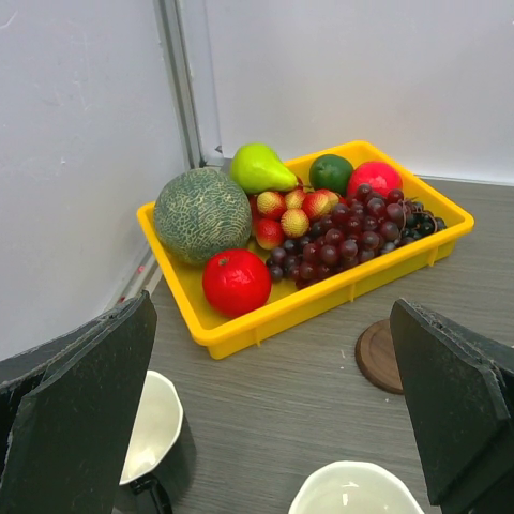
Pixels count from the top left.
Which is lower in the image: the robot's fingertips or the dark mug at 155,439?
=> the dark mug at 155,439
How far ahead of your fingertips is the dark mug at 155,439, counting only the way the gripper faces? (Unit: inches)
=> 0.8
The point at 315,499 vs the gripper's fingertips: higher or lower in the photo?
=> lower
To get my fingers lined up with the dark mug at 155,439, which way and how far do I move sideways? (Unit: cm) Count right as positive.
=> -9.7
